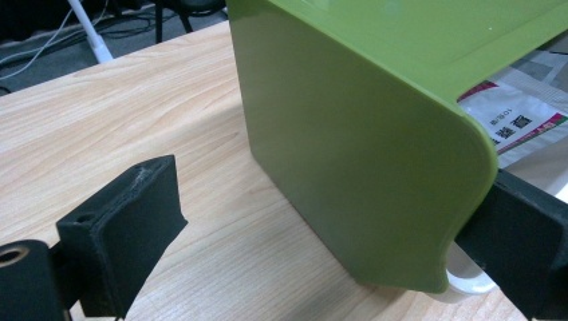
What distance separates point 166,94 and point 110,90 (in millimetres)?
59

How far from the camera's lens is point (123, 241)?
0.215 feet

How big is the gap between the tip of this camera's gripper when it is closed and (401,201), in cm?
3.5

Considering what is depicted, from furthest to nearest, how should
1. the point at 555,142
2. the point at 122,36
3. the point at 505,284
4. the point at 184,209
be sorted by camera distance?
1. the point at 122,36
2. the point at 184,209
3. the point at 555,142
4. the point at 505,284

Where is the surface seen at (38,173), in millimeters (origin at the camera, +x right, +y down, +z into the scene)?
(-189, 10, 222)

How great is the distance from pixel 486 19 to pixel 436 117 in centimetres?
6.0

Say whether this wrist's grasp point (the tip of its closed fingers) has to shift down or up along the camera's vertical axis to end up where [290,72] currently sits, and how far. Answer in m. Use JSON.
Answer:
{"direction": "up", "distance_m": 0.043}

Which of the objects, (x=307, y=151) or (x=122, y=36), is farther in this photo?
(x=122, y=36)

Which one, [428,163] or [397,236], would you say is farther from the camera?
[397,236]

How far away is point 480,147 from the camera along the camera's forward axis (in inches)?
2.55

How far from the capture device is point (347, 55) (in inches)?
3.46

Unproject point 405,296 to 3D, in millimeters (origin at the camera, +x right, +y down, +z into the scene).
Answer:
(67, 75, 160)

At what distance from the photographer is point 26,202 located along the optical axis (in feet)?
0.68

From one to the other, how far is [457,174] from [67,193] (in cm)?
24.4

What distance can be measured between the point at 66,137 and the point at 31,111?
0.193 feet

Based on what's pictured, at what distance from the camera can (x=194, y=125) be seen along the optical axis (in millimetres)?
252

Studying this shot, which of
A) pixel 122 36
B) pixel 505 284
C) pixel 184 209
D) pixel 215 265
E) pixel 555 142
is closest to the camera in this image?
pixel 505 284

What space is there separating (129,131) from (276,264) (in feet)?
0.56

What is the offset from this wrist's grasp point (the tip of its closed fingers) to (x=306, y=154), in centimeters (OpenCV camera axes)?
(0.1, -1.1, 2.9)

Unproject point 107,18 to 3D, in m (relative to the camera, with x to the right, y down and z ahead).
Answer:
(-1.012, -0.821, 1.655)

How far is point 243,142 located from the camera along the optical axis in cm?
23.7

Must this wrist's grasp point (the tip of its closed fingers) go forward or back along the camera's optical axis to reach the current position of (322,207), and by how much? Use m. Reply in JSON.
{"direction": "forward", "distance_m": 0.042}

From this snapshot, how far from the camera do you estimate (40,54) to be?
1.52 m

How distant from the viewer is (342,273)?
169 millimetres

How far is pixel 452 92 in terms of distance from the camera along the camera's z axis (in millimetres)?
71

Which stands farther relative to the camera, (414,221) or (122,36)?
(122,36)
